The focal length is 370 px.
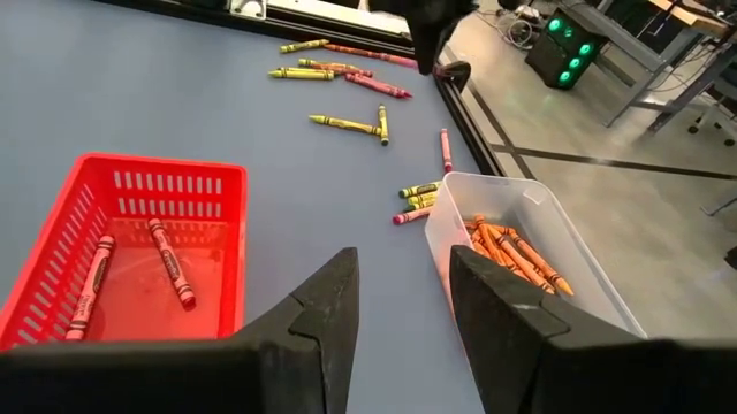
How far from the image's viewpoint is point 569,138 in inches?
99.66

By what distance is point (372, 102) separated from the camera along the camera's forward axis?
522 mm

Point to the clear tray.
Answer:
(524, 248)

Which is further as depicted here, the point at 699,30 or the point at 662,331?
the point at 699,30

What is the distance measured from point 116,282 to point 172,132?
172mm

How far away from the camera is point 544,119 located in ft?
8.643

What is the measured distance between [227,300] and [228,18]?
0.455m

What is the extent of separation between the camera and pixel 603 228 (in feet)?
6.336

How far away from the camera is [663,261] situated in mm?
1876

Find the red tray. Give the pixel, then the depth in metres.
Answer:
(127, 248), 0.278 metres

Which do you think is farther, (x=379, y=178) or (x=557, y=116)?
(x=557, y=116)

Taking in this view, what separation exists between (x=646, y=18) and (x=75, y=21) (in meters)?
3.559

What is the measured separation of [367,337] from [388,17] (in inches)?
25.94

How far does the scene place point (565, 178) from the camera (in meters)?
2.162

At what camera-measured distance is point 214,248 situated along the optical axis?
0.299 metres

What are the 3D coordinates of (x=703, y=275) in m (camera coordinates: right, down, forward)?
(1.725, 0.376, 1.894)

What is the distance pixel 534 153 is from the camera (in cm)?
225.9

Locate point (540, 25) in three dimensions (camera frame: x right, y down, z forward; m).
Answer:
(1.579, -1.612, 3.363)

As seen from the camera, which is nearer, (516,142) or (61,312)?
(61,312)
